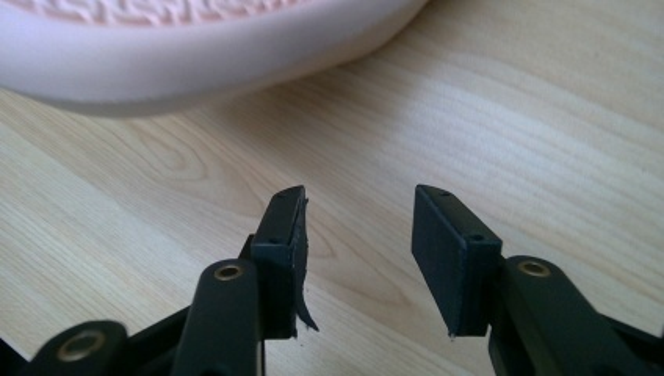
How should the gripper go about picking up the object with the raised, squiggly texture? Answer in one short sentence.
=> Move the open jaws to its rounded edge, close them gently, and check the grip before lifting.
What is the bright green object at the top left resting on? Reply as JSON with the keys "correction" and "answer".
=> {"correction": "The object at the top left is pale pink, not bright green.", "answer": "a light surface with a wood-grain pattern"}
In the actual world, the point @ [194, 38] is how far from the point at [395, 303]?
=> roughly 13.0 centimeters
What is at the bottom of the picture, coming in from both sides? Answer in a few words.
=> The gripper's two jaws
